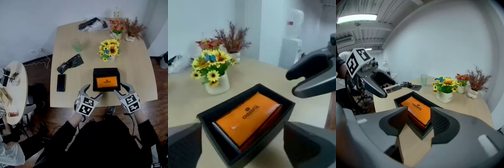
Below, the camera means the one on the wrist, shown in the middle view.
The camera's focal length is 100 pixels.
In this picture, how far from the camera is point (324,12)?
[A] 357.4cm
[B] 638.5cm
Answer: [A] 357.4cm
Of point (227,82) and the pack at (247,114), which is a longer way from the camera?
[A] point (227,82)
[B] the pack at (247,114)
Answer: [A] point (227,82)
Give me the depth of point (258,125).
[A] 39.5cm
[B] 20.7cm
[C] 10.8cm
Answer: [B] 20.7cm
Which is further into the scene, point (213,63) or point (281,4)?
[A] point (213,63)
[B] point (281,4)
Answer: [B] point (281,4)
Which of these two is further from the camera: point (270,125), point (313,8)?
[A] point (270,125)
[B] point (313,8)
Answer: [B] point (313,8)
